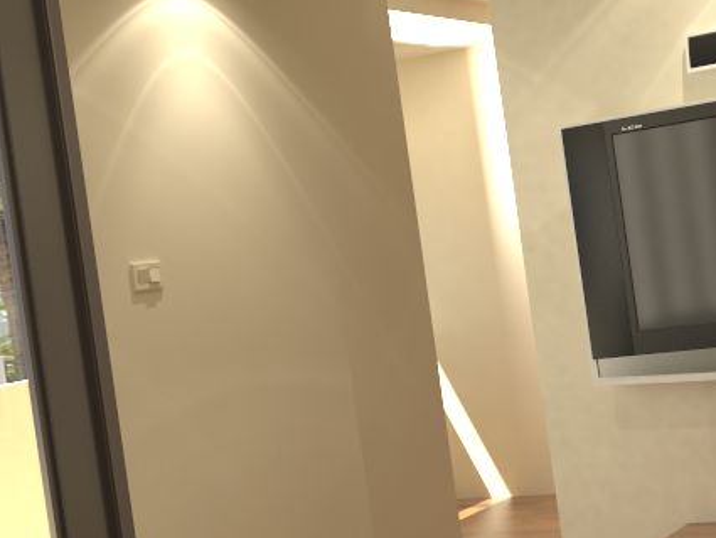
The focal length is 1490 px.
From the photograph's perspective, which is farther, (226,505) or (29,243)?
(226,505)

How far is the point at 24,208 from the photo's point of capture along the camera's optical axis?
4.10 m

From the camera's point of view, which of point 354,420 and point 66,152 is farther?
point 354,420

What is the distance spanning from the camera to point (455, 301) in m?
8.36

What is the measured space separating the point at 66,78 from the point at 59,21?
0.16 metres

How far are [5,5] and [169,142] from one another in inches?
27.1

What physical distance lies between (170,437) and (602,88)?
1.63 m

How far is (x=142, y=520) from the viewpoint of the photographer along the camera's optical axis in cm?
430

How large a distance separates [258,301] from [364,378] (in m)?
0.65

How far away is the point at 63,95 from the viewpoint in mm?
4246

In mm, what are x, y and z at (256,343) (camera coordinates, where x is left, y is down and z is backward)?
(324, 239, -4850)

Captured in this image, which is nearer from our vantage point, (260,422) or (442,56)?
(260,422)

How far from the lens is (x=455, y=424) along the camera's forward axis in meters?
8.42

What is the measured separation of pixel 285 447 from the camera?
4913 millimetres

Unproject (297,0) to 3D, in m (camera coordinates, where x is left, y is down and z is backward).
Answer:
(0.21, -0.94, -5.28)

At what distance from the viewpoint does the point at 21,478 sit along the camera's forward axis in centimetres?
402

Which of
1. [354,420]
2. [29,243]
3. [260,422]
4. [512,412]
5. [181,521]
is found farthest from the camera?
[512,412]

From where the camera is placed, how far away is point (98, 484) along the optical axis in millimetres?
4206

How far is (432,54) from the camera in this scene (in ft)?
27.3

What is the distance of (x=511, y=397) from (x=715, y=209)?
4252 millimetres

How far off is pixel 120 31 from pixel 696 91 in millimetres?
1695

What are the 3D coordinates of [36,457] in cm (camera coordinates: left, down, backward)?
(86, 51, -407)

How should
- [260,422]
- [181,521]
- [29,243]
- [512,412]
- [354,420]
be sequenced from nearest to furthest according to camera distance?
[29,243] → [181,521] → [260,422] → [354,420] → [512,412]
